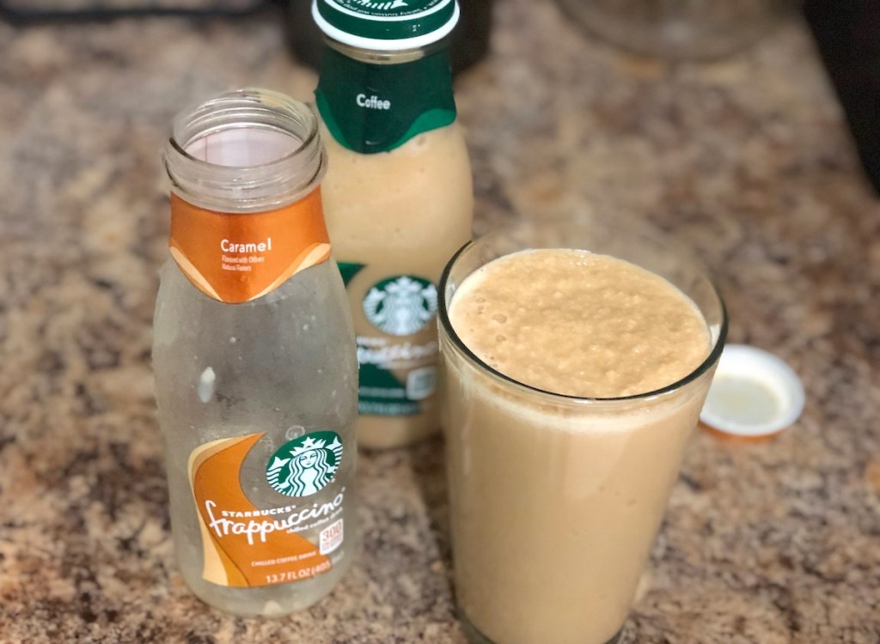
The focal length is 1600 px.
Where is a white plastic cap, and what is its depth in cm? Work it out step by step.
Pixel: (753, 394)
Opposite edges: (705, 401), (803, 386)
Size in the image = √((803 - 705)² + (401 - 386)²) = 99 px
Real size ≈ 4.1 cm
Depth = focal length × real size / size in the image = 1600 × 4.1 / 99 = 66.3 cm
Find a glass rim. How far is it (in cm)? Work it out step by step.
Pixel: (570, 397)
Opposite edges: (440, 325), (709, 367)
Size in the image = √((709 - 440)² + (367 - 325)²) = 272 px
Real size ≈ 8.4 cm
Depth = focal length × real size / size in the image = 1600 × 8.4 / 272 = 49.4 cm
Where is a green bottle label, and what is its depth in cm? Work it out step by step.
Pixel: (395, 343)
Opposite edges: (388, 277), (400, 415)
Size in the image = √((400 - 388)² + (415 - 277)²) = 139 px
Real size ≈ 5.2 cm
Depth = focal length × real size / size in the image = 1600 × 5.2 / 139 = 59.9 cm
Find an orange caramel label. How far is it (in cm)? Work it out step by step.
Pixel: (247, 246)
Opposite edges: (172, 253), (328, 239)
Size in the image = √((328 - 172)² + (253 - 239)²) = 157 px
Real size ≈ 4.8 cm
Depth = focal length × real size / size in the image = 1600 × 4.8 / 157 = 48.9 cm
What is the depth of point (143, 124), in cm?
82.1
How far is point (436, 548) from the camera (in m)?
0.602
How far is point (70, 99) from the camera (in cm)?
83.6
